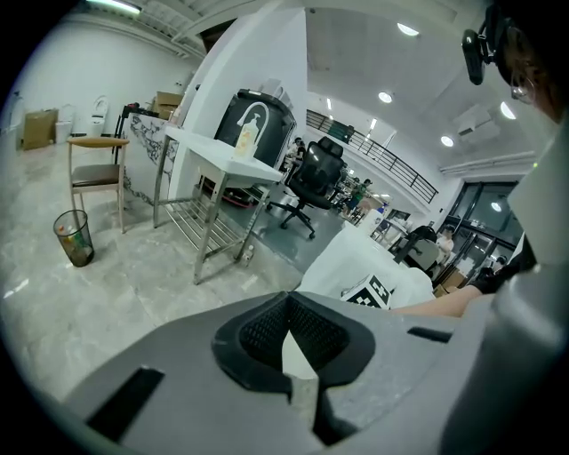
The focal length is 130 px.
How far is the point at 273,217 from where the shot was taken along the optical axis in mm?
1512

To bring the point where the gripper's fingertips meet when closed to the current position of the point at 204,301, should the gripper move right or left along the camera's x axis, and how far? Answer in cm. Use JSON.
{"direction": "left", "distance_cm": 51.4}

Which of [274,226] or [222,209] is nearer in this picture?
[222,209]

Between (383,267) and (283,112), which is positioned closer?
(383,267)

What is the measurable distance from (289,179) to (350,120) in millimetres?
6454

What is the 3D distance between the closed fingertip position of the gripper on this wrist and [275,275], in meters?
1.01

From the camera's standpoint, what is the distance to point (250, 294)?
0.92 meters

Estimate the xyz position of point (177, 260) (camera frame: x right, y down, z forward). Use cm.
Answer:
(-78.2, 25.6, 79.9)

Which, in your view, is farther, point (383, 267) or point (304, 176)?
point (304, 176)

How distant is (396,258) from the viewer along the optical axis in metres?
0.59

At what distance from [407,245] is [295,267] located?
0.73 m

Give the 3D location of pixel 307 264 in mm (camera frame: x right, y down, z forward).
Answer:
(174, 321, 1073)

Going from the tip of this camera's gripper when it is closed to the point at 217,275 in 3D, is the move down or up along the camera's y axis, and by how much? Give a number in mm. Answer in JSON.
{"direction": "down", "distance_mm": 315}

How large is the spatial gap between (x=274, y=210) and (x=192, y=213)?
37.73 inches

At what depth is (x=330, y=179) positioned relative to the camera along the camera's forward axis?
64.50 inches

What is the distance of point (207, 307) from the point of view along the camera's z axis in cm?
67.3

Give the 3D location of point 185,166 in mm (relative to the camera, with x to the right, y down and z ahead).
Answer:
(-909, -534, 993)

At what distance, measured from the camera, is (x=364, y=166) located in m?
5.31

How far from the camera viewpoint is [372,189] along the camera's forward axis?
17.758 feet

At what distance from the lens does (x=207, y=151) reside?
0.46 m

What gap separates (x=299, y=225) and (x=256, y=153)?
0.98m

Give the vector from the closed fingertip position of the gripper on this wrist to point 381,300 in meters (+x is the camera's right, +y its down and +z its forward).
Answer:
(0.158, 0.077, 0.076)

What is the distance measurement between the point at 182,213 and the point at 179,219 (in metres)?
0.12

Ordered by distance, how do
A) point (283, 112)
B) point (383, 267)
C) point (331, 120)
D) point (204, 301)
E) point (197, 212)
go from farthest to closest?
point (331, 120), point (197, 212), point (283, 112), point (204, 301), point (383, 267)

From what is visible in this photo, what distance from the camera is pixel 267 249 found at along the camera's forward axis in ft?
3.32

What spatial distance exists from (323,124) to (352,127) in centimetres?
140.4

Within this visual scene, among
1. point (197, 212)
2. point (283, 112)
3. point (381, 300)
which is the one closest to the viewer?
point (381, 300)
